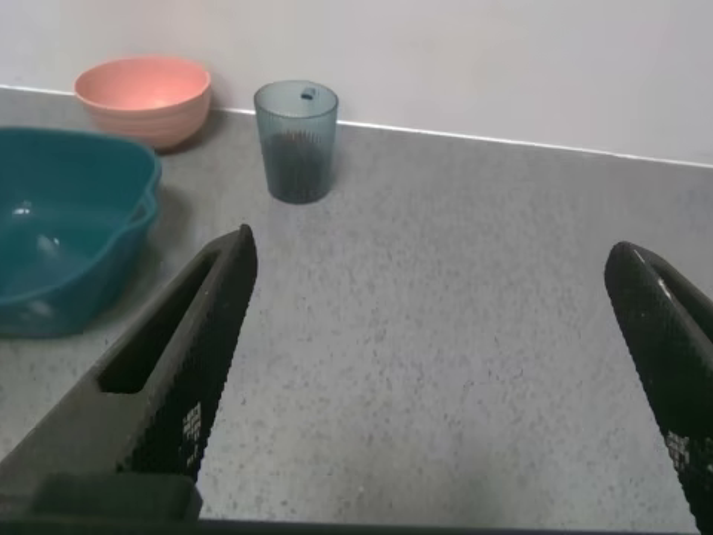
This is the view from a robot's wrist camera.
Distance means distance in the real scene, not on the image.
The estimated distance from pixel (x=352, y=372) to pixel (x=49, y=299) is 22 centimetres.
The estimated distance from pixel (x=545, y=223) to pixel (x=697, y=104) is 31 centimetres.
The estimated distance from pixel (x=670, y=347) to pixel (x=572, y=180) is 58 centimetres.
The estimated depth of pixel (x=697, y=104) from the camera is 62 centimetres.
Between pixel (x=352, y=372) and pixel (x=572, y=180), the one that comes first in depth is pixel (x=352, y=372).
